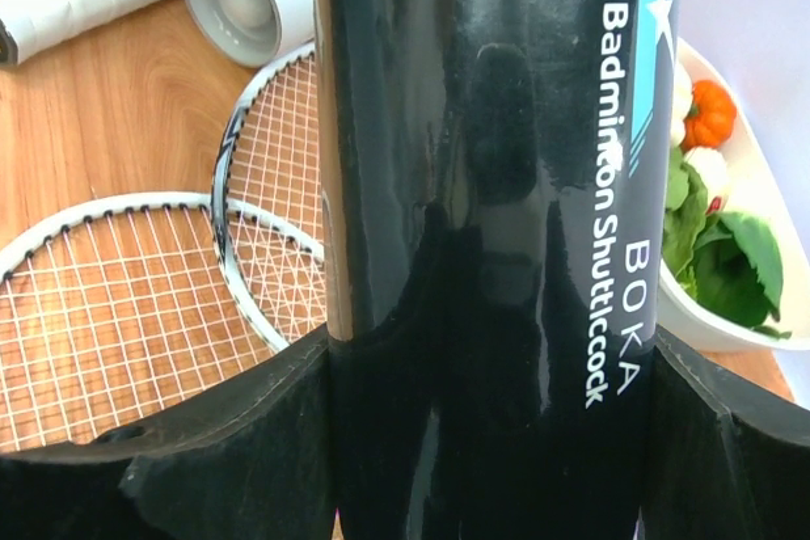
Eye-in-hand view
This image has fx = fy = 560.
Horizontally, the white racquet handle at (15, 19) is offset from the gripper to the left.
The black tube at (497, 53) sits eighty-seven millimetres from the gripper's fingertips.
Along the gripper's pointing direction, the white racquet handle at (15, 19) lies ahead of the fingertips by one hundred forty-nine millimetres.
